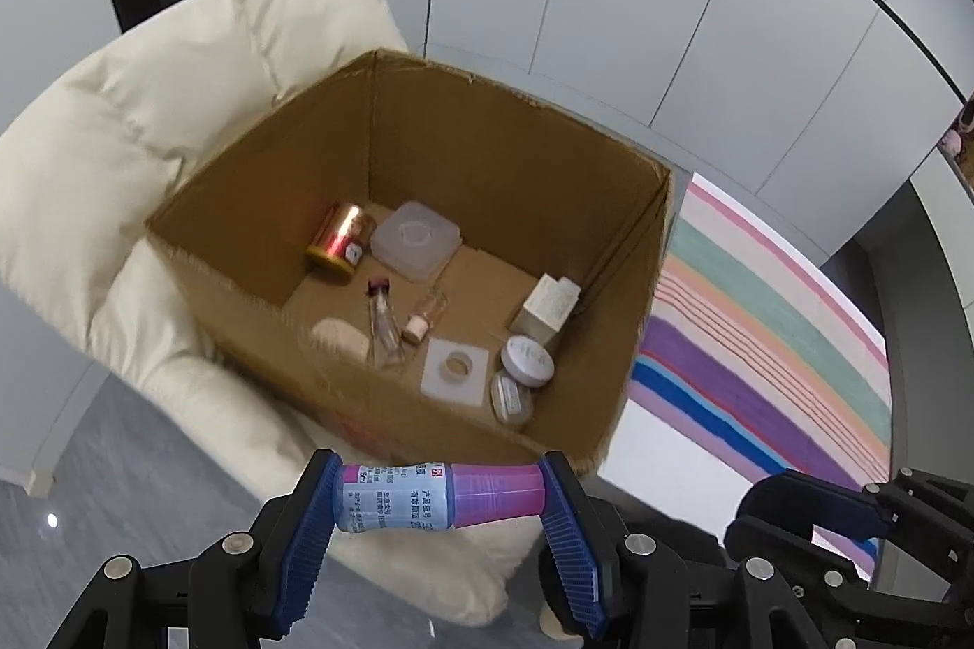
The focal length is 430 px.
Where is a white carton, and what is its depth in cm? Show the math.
Position in the image: (548, 308)
Opposite edges: (527, 298), (566, 322)
Size in the image = √((566 - 527)² + (322 - 298)²) = 46 px
Actual size ≈ 4.8 cm
Depth = focal length · actual size / size in the image = 430 · 4.8 / 46 = 44.9 cm
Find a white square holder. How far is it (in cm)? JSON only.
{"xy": [458, 371], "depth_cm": 44.2}
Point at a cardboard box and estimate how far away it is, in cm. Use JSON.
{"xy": [513, 156], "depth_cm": 38.2}
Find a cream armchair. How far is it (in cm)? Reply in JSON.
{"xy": [111, 160], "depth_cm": 26.1}
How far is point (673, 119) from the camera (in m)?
1.206
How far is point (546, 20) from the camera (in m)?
1.131
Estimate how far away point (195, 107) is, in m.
0.320
